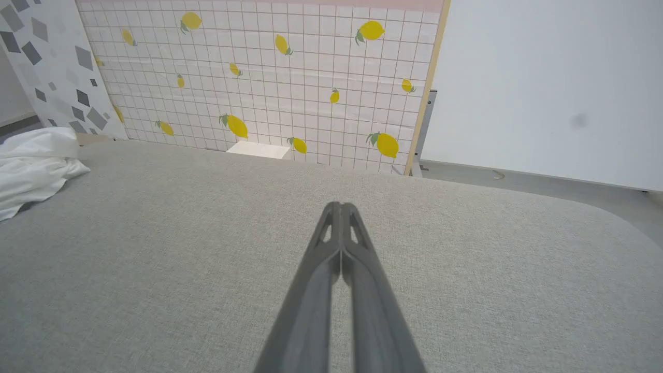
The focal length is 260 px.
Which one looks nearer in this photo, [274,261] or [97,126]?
[274,261]

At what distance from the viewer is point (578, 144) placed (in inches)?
37.29

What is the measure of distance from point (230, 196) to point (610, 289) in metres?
0.466

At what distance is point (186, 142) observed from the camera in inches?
42.69

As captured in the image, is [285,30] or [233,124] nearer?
[285,30]

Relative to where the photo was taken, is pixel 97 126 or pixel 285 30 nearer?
pixel 285 30

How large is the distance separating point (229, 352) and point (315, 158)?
82.9 centimetres

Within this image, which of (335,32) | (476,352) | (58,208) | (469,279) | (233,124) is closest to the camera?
(476,352)

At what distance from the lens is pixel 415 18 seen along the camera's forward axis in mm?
703

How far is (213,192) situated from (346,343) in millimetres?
267

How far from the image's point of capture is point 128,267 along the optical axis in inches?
9.99

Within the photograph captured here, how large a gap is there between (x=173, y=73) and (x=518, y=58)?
47.87 inches

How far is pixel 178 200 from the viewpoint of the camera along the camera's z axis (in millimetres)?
345

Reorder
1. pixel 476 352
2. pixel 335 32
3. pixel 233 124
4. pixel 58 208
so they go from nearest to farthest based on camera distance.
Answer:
pixel 476 352
pixel 58 208
pixel 335 32
pixel 233 124

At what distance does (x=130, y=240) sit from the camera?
0.924ft

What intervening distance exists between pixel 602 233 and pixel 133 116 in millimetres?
1468

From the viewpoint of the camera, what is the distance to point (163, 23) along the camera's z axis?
32.73 inches

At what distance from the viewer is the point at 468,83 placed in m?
0.914

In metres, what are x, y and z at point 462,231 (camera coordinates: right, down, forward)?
(0.166, 0.058, 0.322)

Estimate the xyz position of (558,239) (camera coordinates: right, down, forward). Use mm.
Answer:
(297, 70, 326)

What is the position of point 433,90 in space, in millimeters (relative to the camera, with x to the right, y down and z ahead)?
(381, -354, 946)

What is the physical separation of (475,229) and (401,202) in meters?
0.101

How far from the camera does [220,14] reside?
78.7 cm
